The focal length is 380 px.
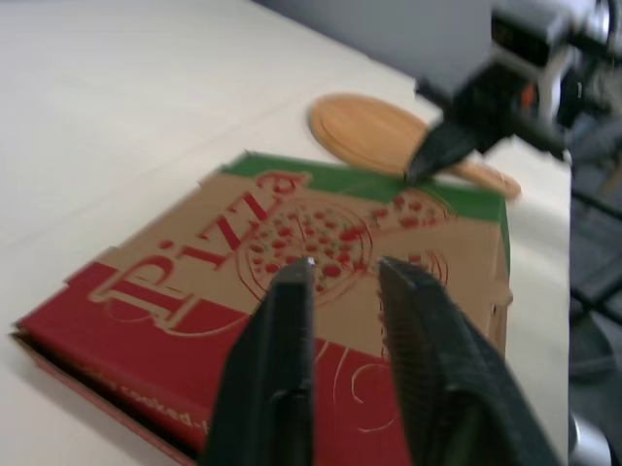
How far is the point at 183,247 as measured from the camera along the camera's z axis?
0.769ft

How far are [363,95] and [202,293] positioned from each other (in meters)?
0.470

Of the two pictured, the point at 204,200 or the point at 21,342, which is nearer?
the point at 21,342

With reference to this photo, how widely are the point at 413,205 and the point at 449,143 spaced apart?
0.193 ft

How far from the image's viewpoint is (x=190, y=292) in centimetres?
20.3

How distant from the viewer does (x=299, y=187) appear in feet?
0.917

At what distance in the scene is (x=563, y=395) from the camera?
290 mm

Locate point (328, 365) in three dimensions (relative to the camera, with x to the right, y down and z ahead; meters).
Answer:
(0.006, 0.052, 0.150)

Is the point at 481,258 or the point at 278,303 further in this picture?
the point at 481,258

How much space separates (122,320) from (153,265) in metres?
0.040

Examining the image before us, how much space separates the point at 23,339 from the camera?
0.637 feet

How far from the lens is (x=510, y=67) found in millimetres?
251

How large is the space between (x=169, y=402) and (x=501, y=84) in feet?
0.899

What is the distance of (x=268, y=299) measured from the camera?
75 mm

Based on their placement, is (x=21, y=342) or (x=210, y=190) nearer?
(x=21, y=342)

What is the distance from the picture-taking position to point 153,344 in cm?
17.8

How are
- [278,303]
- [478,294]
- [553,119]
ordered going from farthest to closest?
[553,119] > [478,294] > [278,303]

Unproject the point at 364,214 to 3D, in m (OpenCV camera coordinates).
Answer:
(0.034, -0.012, 0.250)

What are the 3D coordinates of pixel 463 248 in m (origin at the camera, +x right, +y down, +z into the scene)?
(0.085, 0.009, 0.216)

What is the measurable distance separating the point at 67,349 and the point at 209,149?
0.873 feet

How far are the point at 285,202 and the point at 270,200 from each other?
1.1 cm

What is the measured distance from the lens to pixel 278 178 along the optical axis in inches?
11.51

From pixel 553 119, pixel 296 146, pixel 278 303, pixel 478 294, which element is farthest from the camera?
pixel 296 146
